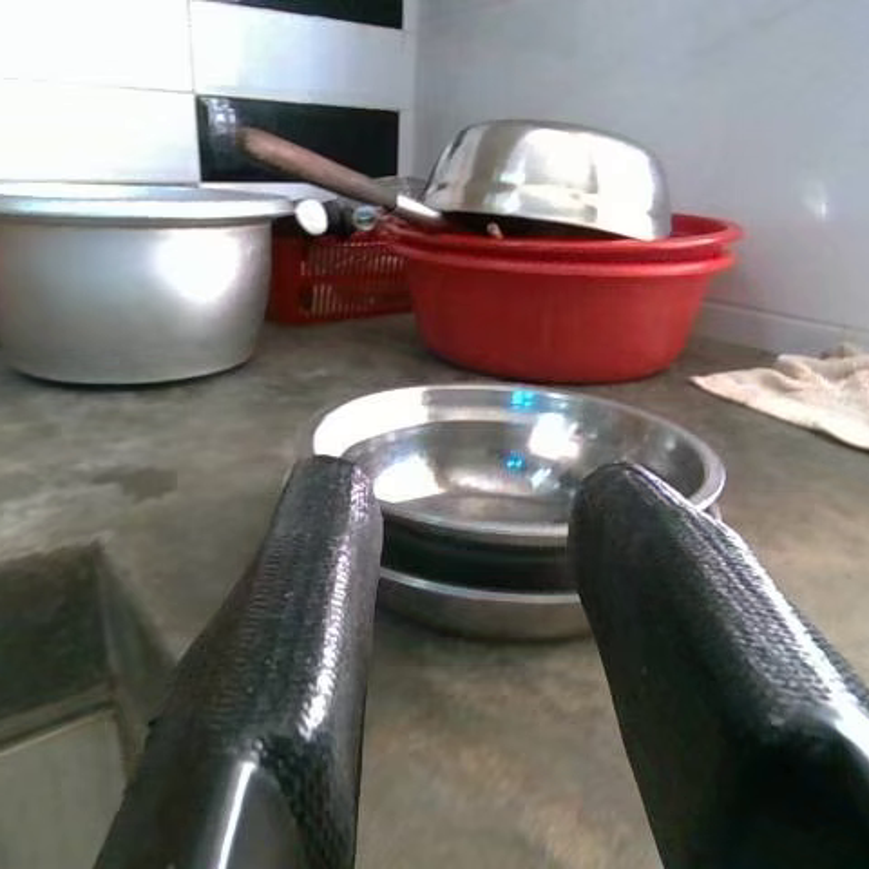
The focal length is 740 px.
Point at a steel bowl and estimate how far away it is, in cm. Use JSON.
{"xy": [536, 171], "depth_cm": 52.9}
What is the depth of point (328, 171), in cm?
42.6
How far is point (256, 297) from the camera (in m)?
0.531
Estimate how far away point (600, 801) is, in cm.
19.2
